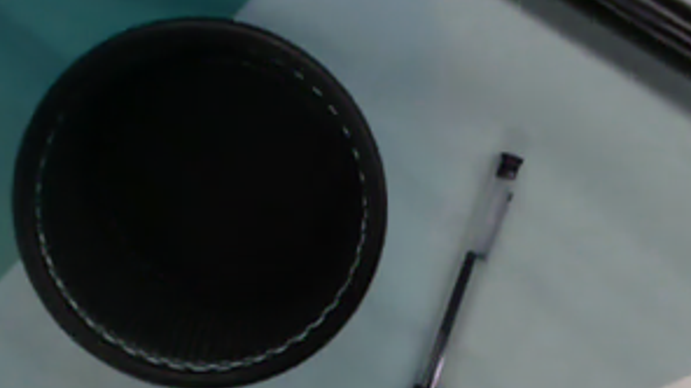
the holder width (real) = 9 centimeters
the holder distance from viewpoint = 35 centimeters
distance camera to the pen = 37 centimeters
